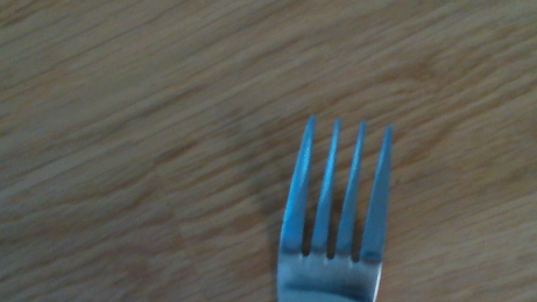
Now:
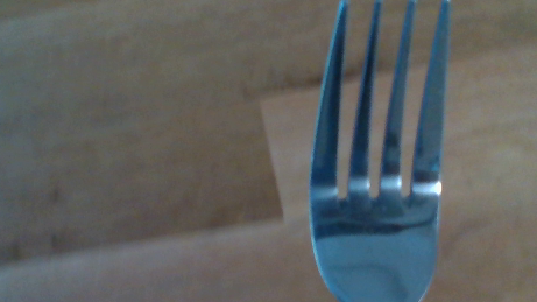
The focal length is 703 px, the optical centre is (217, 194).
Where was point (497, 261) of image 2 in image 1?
out of view
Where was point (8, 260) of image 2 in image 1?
out of view
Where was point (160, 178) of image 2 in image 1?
out of view
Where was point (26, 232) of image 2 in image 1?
out of view
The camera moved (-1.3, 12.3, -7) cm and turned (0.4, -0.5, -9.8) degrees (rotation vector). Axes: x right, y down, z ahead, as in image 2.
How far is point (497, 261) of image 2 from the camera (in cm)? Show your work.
Match in image 1: out of view, so can't triangulate
Depth by eye ≈ 24.8 cm
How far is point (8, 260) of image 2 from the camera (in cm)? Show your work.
Match in image 1: out of view, so can't triangulate
Depth by eye ≈ 25.7 cm
